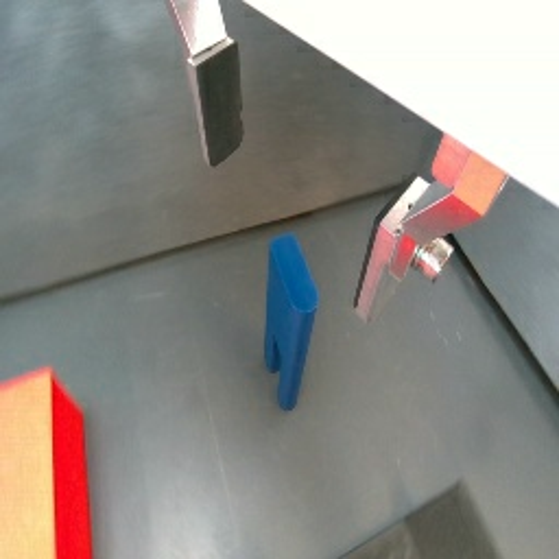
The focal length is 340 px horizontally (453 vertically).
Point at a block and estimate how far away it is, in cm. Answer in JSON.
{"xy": [291, 304], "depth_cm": 17.0}
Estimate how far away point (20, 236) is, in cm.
26.3
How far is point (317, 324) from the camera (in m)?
0.281
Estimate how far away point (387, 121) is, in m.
0.338
